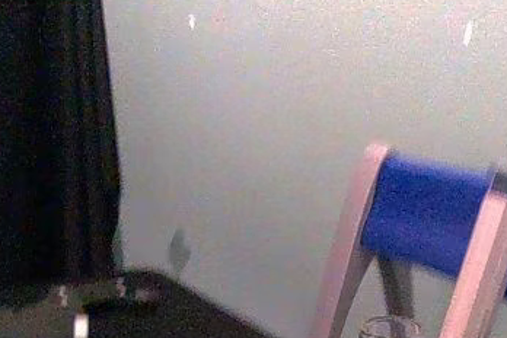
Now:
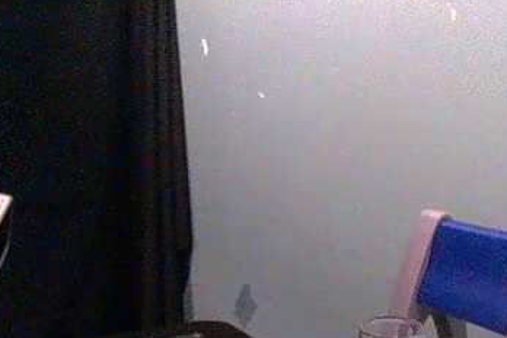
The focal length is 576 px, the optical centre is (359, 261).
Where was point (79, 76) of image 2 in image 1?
out of view
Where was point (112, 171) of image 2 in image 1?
[25, 105]
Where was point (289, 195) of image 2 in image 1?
[223, 135]
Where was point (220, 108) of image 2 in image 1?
[147, 38]
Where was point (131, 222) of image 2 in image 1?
[49, 163]
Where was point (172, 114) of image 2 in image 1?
[93, 44]
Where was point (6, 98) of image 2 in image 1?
out of view
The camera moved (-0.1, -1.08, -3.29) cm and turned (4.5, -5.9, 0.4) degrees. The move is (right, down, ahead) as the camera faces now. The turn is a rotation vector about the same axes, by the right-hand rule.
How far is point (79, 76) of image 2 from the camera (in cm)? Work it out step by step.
Same point in image 1: out of view, so can't triangulate
Depth: about 91.6 cm
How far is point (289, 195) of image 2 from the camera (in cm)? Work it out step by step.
Same point in image 1: (223, 135)
Lens distortion: small
With the camera's turn undone = (223, 135) rotated by (-4.5, 5.9, -0.4) degrees = (285, 184)
Shift in y = 184 - 195 = -11 px
Pixels from centre = 184 - 261 = -77 px
Depth = (focal length * move down - pixels from centre * move ahead) / shift = (576 * (-1.08) - (-77) * (-3.29)) / (-11) = (-622.08 - 253.33) / (-11) = -875.41 / (-11) = 79.6 cm
